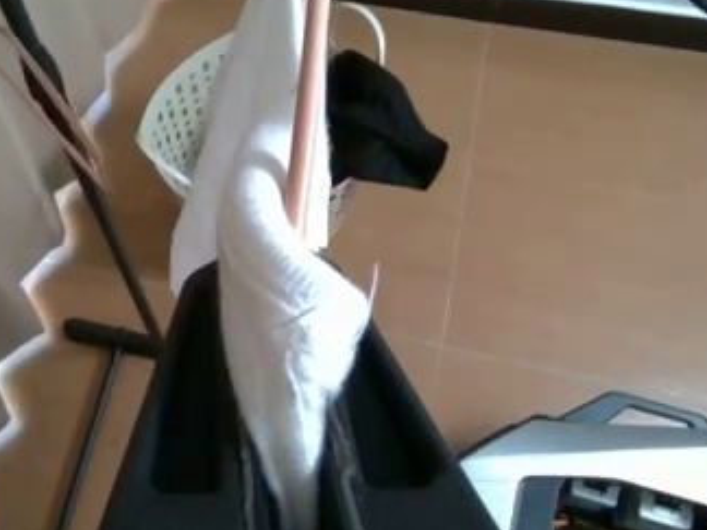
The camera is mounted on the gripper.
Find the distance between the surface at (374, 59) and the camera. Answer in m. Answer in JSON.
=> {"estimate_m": 1.151}
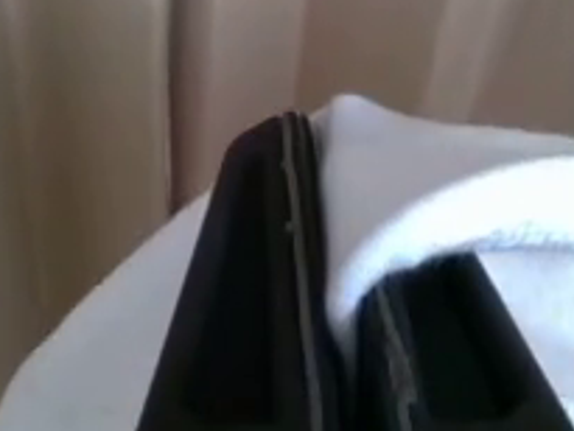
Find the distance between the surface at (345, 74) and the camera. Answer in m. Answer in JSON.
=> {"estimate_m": 0.673}
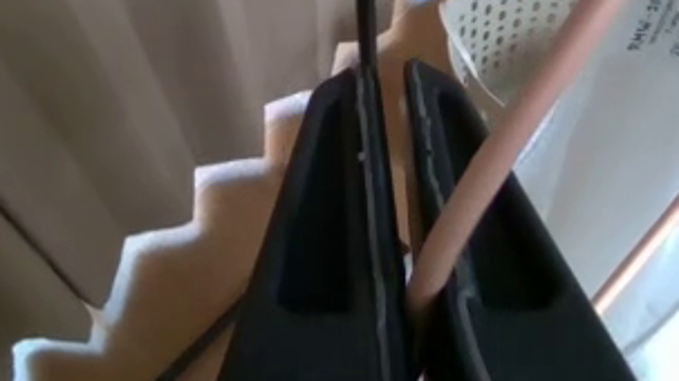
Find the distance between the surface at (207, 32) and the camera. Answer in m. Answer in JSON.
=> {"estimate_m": 0.979}
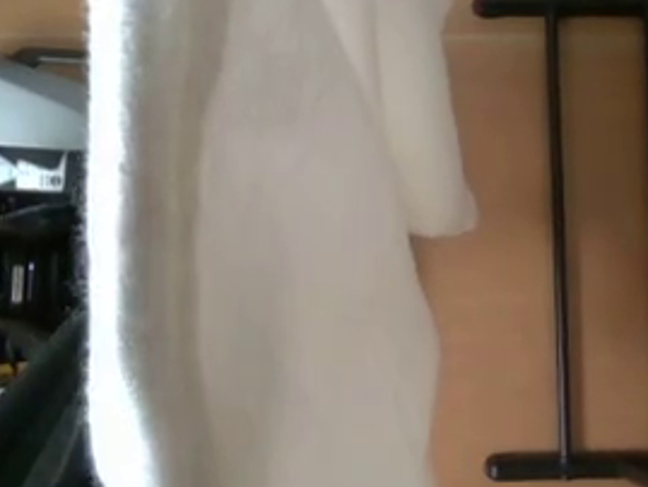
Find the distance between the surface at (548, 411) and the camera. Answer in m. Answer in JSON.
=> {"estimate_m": 1.129}
